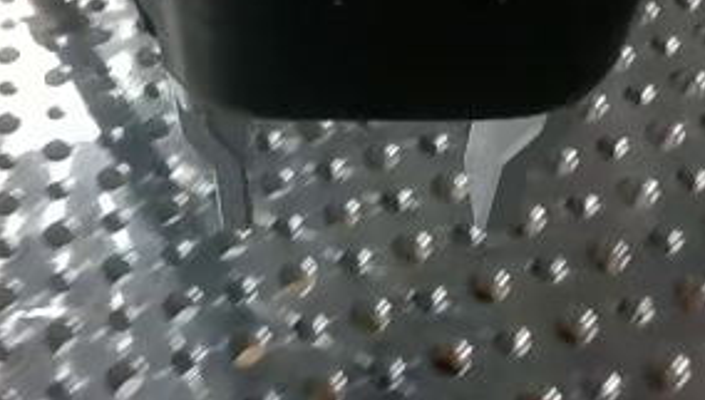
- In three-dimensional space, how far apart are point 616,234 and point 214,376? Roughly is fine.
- Around 10 centimetres, point to point.
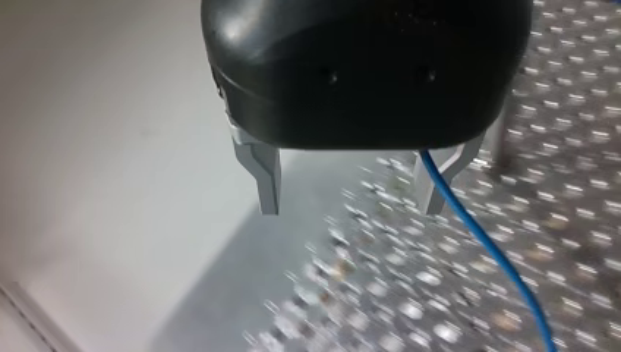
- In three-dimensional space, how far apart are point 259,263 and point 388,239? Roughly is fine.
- Around 8 centimetres, point to point.
